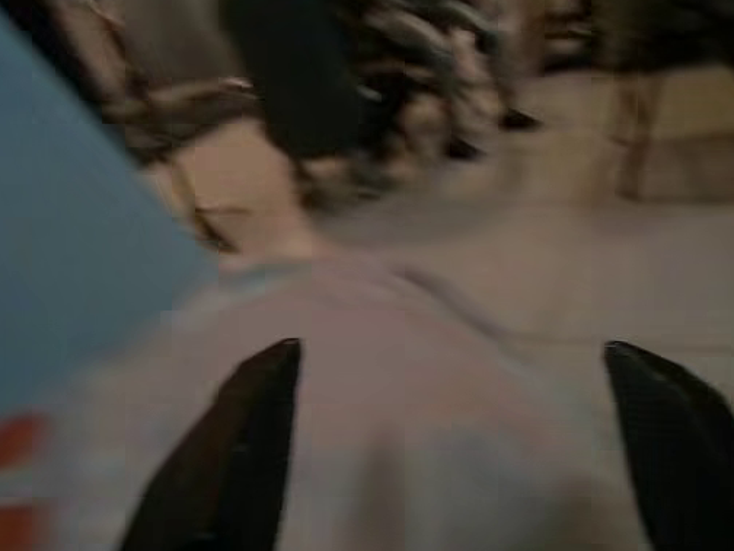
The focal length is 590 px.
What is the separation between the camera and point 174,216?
44.2 centimetres

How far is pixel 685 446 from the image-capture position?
3.23 inches

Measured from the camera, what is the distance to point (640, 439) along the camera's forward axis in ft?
0.32

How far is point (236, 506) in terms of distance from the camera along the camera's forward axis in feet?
0.25

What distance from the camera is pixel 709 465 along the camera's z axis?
7.6cm

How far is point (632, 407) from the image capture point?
0.10 m

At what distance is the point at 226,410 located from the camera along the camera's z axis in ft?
0.28

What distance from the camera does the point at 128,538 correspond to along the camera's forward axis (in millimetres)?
71

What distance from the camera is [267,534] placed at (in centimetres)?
8.8
